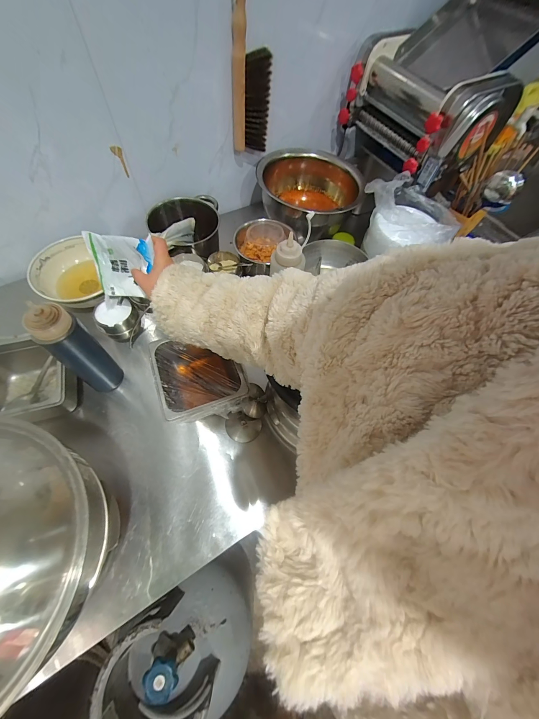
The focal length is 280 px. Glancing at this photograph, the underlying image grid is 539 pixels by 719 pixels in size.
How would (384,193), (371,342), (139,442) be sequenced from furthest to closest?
(384,193) > (139,442) > (371,342)

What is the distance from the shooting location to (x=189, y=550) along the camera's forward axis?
1.553ft

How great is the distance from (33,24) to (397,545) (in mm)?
857

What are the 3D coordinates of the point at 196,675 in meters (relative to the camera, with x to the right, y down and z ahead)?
(-0.146, 0.631, 0.559)

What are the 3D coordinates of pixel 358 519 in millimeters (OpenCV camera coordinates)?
(39, 70, 121)

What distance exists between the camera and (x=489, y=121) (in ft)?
2.045

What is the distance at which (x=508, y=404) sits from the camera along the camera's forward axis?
10.0 centimetres

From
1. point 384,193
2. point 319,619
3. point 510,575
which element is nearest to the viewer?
point 510,575

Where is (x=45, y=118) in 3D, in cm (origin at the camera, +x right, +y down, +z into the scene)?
(-44.3, -47.7, 54.3)

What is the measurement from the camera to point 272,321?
318mm

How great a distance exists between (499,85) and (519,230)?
0.976 meters

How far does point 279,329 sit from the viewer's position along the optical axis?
12.04 inches

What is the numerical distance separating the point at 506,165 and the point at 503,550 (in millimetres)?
971

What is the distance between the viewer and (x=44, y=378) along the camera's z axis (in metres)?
0.589

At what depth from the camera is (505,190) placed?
62.8cm

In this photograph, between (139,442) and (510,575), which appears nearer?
(510,575)

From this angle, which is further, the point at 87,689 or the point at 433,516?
the point at 87,689

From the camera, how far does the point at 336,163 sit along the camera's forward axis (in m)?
0.810

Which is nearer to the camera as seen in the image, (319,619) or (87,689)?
(319,619)

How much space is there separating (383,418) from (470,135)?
2.631 ft

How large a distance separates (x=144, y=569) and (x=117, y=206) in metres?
0.812

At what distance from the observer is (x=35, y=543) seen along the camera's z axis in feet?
1.089

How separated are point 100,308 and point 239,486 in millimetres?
464
